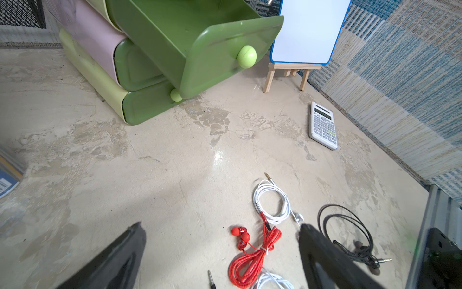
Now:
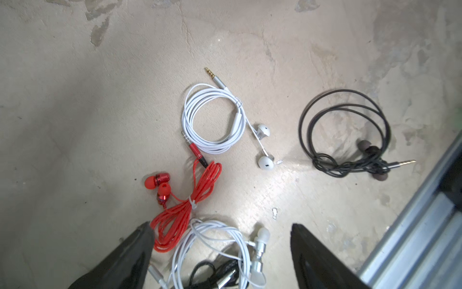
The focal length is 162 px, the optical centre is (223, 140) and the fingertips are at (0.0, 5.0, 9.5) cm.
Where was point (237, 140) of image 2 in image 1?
[284, 218]
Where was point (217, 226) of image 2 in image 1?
[277, 278]
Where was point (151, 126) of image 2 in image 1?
[235, 196]
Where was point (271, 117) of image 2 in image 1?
[301, 210]
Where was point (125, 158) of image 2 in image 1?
[219, 211]
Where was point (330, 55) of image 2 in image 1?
[326, 185]
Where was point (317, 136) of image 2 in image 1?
[329, 231]
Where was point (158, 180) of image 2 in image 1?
[242, 231]
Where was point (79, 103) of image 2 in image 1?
[199, 171]
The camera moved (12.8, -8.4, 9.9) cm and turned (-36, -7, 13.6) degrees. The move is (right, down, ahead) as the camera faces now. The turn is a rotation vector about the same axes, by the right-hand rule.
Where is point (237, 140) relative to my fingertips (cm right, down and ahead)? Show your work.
Same point in image 1: (284, 218)
Lens distortion: small
Without the rotation = (284, 218) rotated by (36, 7, -13.6) degrees = (308, 94)
Disparity in x = 308 - 237 = 71 px
Pixels from centre = 308 - 223 = 85 px
Depth = (focal length · move right - pixels from centre · move ahead) / disparity = (162 · 12.8 - 85 · 9.9) / 71 = (2073.6 - 841.5) / 71 = 1232.1 / 71 = 17.4 cm
Right of the camera = (x - centre x) · depth / focal length = (237 - 223) · 17.4 / 162 = 1.5 cm
Down from the camera = (y - centre y) · depth / focal length = (140 - 140) · 17.4 / 162 = 0.0 cm
Offset = (right, down, depth) - fingertips = (1.5, 0.0, 17.4) - (0.0, 5.0, 9.5) = (1.5, -5.0, 7.9) cm
If I closed now, would that point be between the fingertips? no
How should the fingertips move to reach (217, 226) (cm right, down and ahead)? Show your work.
Same point in image 1: (277, 278)
Lens distortion: small
Without the rotation = (277, 278) rotated by (36, 7, -13.6) degrees = (300, 142)
Disparity in y = 142 - 226 = -84 px
Pixels from centre = 142 - 140 = 2 px
Depth = (focal length · move down - pixels from centre · move ahead) / disparity = (162 · (-8.4) - 2 · 9.9) / (-84) = (-1360.8 - 19.8) / (-84) = -1380.6 / (-84) = 16.4 cm
Right of the camera ≈ -0.6 cm
Down from the camera ≈ 8.2 cm
Offset = (right, down, depth) - fingertips = (-0.6, 8.2, 16.4) - (0.0, 5.0, 9.5) = (-0.6, 3.2, 6.9) cm
If I closed now, would that point be between the fingertips? no
